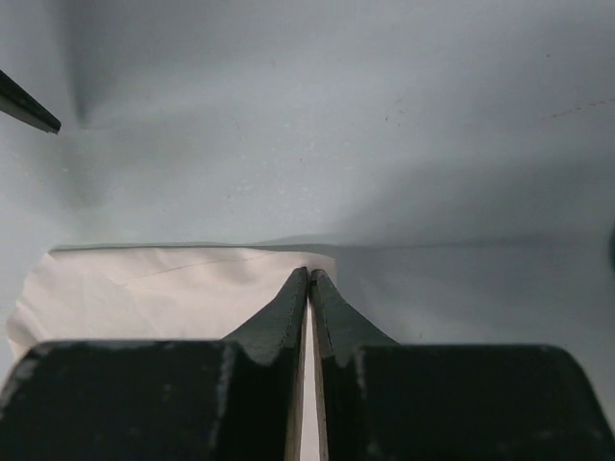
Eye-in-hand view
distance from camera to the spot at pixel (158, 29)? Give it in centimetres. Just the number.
16.1
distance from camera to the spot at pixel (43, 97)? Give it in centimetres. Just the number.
18.4
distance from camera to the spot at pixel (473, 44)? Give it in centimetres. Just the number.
13.4
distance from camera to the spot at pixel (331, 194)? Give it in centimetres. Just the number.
16.1
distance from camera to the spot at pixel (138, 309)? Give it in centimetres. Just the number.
20.4
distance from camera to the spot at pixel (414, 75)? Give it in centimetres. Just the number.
14.1
